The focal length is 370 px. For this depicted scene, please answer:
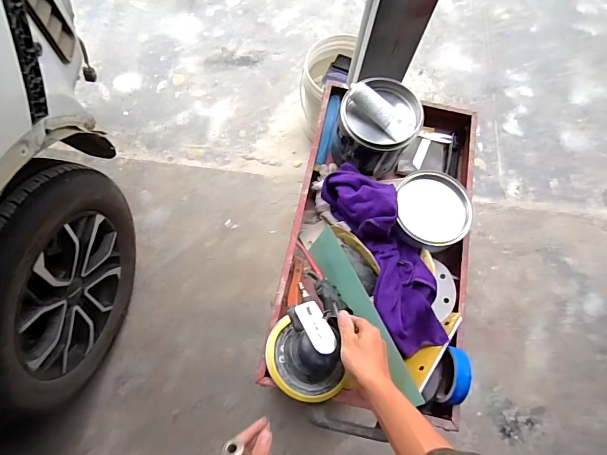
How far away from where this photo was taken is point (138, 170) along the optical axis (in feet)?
5.131

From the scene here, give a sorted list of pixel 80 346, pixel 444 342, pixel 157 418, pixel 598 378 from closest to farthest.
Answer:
pixel 444 342 → pixel 80 346 → pixel 157 418 → pixel 598 378

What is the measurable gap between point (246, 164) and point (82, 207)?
74.1 cm

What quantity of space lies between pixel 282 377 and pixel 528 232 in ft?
4.288

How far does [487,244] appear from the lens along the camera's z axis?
59.03 inches

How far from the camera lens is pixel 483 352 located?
55.59 inches

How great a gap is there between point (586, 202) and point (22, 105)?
6.306 ft

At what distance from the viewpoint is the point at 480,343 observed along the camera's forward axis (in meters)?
1.417

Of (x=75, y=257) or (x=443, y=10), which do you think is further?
(x=443, y=10)

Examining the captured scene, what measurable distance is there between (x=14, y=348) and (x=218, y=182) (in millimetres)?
909

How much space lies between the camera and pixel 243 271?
140.6cm

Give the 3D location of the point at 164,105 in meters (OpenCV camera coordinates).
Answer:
(-0.639, -0.559, 1.664)

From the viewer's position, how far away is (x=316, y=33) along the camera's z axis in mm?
1792

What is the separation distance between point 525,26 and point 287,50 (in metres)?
1.163

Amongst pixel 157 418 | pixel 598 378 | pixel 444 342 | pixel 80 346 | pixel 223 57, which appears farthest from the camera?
pixel 223 57

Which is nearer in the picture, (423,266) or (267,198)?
(423,266)

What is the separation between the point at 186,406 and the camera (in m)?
1.223

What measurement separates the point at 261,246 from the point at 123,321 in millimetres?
567

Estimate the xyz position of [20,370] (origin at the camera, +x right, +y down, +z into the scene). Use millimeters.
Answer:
(-673, 339, 847)

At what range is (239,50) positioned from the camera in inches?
69.02

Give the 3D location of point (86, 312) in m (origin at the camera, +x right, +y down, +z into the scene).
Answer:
(-0.666, 0.261, 1.100)

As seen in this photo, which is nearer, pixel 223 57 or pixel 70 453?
pixel 70 453

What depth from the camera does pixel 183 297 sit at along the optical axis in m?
1.371
